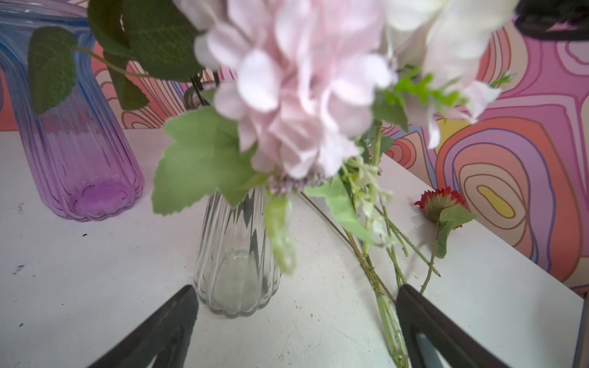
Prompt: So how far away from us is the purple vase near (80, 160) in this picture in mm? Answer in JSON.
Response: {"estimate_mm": 236}

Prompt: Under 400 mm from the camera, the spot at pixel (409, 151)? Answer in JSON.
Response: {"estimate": false}

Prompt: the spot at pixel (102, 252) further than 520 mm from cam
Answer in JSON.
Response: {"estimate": false}

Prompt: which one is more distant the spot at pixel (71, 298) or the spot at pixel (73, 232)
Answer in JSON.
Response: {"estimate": "spot at pixel (73, 232)"}

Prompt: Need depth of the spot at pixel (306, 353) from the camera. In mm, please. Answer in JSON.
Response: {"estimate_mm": 225}

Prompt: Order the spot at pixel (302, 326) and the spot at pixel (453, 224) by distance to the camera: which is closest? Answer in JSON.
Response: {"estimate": "spot at pixel (302, 326)"}

